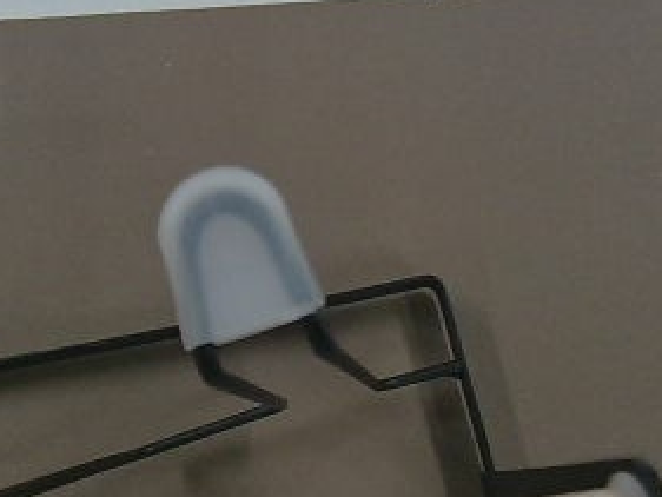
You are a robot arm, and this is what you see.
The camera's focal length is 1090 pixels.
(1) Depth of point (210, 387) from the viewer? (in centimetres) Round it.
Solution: 31 centimetres.
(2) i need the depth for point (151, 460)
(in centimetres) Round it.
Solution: 31 centimetres.
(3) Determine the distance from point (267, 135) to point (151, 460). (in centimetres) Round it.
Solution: 10 centimetres.
